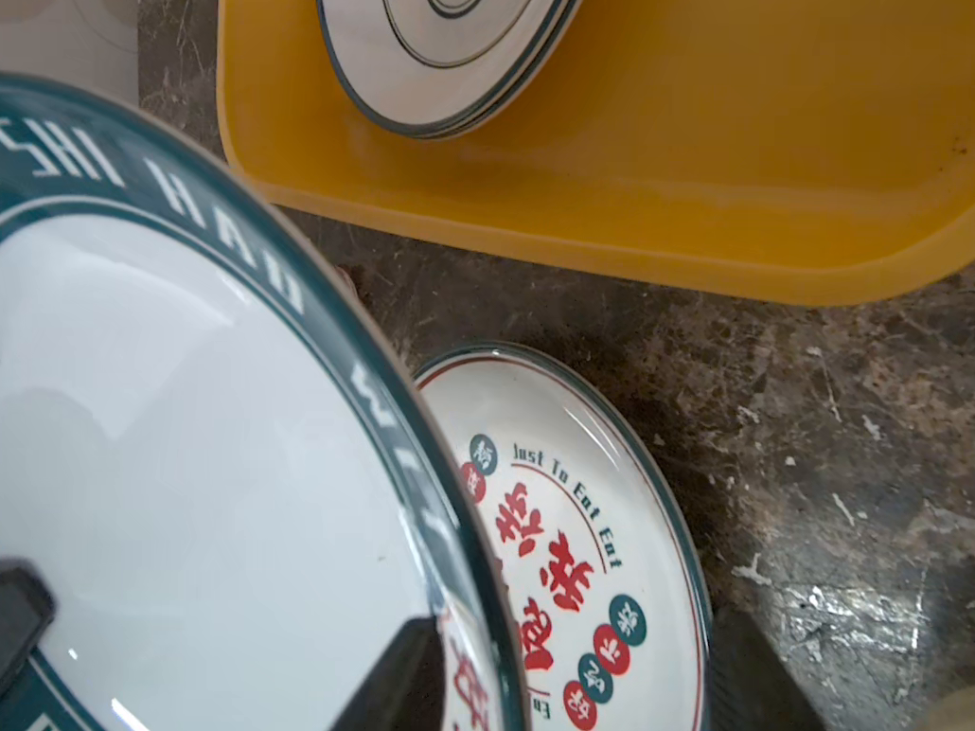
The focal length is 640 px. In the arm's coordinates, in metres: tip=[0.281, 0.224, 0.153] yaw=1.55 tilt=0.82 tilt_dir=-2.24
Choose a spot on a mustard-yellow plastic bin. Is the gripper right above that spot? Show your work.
Mustard-yellow plastic bin: at (820, 90)
Going straight down, the gripper lands at: (857, 450)
Offset right in the picture: about -0.010 m
Offset up in the picture: about 0.108 m
Picture right, in the arm's axes = (cos(yaw), sin(yaw)) = (cos(1.55), sin(1.55)) = (0.021, 1.000)
Picture up, in the arm's axes = (-sin(yaw), cos(yaw)) = (-1.000, 0.021)
Move = offset right * picture right + offset up * picture up = -0.010 * (0.021, 1.000) + 0.108 * (-1.000, 0.021) = (-0.108, -0.008) m
Goal = tip + move = (0.281, 0.224) + (-0.108, -0.008) = (0.173, 0.216) m
Length of the move = sqrt((-0.108)^2 + (-0.008)^2) = 0.108 m
Lined up (within 0.02 m)? 0.108 >= 0.02, so no
